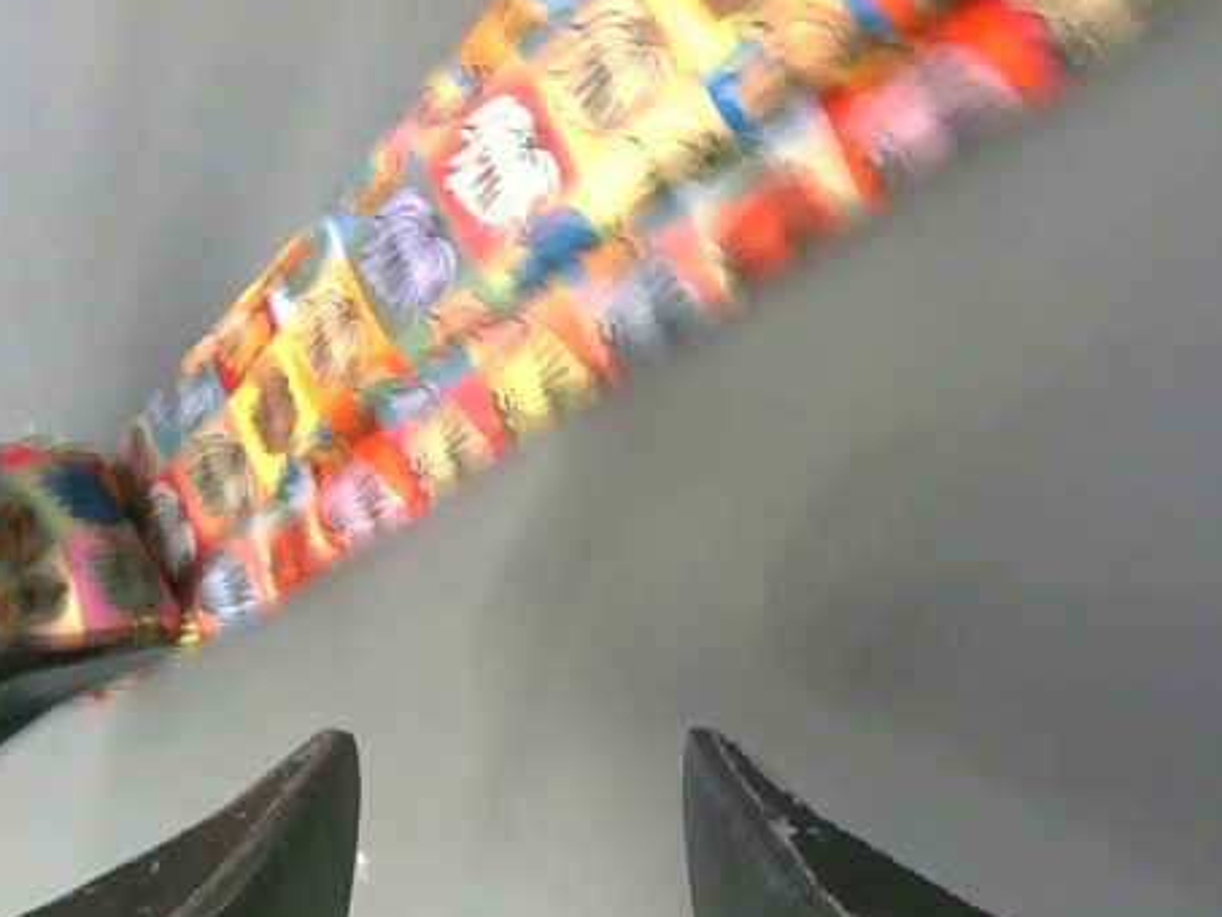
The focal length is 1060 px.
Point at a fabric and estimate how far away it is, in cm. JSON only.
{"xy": [635, 144], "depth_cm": 14.9}
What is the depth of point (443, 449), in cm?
18.4
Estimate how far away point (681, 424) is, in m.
0.165
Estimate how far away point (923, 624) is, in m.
0.146
